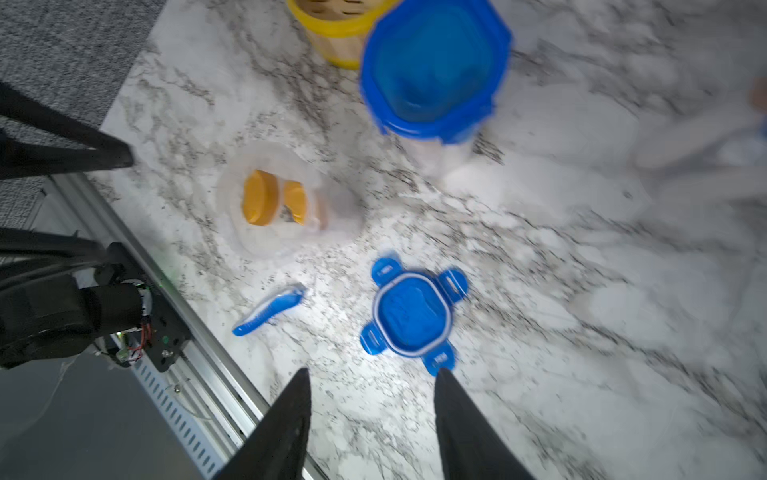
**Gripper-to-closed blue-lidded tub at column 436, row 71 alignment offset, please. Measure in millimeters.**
For the TCP to aim directly at the closed blue-lidded tub at column 436, row 71, the required in-plane correction is 37 millimeters right and 97 millimeters up.

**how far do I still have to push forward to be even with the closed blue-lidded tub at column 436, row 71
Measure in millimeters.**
Along the tool axis, the closed blue-lidded tub at column 436, row 71 sits beyond the tool tip by 127 millimeters.

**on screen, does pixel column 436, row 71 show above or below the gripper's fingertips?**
Pixel column 436, row 71 appears above the gripper's fingertips in the photo.

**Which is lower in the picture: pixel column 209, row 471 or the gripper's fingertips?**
Pixel column 209, row 471 is lower in the picture.

